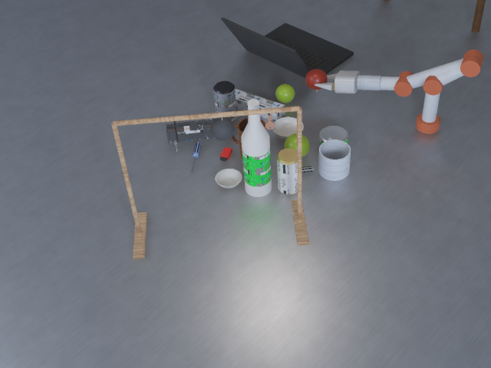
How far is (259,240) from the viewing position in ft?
6.02

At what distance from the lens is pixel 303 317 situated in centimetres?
164.8

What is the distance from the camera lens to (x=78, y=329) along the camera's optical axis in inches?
65.37

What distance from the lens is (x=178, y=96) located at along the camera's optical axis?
2.32 meters

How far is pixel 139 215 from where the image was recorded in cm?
190.8

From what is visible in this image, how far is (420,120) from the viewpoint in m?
2.10

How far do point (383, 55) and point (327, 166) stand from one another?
26.29 inches

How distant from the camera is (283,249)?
180.6cm

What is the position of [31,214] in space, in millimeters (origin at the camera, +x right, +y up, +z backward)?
(-602, -85, -1953)

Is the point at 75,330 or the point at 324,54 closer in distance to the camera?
the point at 75,330

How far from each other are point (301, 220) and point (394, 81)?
21.52 inches

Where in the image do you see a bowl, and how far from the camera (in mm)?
[229,178], 2009 mm

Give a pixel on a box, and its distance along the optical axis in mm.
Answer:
(190,130), 2122 mm

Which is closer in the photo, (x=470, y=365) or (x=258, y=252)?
(x=470, y=365)

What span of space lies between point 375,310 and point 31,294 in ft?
2.79

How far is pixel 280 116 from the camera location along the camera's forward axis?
7.195 ft

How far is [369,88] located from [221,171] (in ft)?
1.72

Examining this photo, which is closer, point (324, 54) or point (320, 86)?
point (320, 86)

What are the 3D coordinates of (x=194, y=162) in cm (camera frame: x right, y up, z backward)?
(-15.1, 6.5, -205.9)
